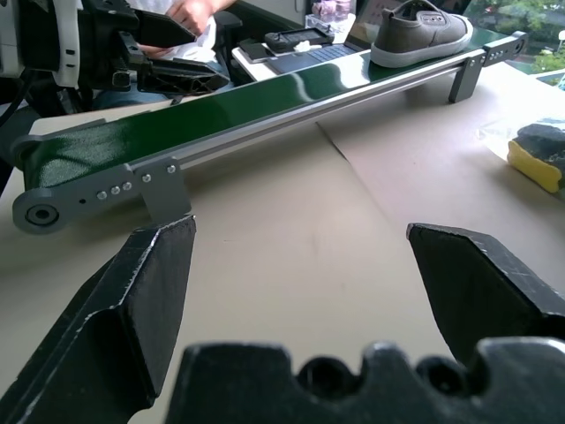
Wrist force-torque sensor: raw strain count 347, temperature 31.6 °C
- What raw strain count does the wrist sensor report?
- 347
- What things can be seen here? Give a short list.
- Conveyor belt, shoe, table, laptop, person's hands, robot arm, plastic bag, gripper jaws.
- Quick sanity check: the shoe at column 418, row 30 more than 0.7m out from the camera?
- Nope.
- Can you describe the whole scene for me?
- A green conveyor belt with a metal frame runs across a pale tabletop, with a shoe resting toward its far end. Behind it are a person's hands, part of another robot arm and a laptop, and a plastic bag with something yellow and dark in it lies at the right. The open black jaws of a gripper fill the lower part of the view.
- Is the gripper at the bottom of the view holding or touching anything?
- No, its jaws are open and empty.
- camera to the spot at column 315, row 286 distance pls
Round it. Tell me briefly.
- About 0.28m.
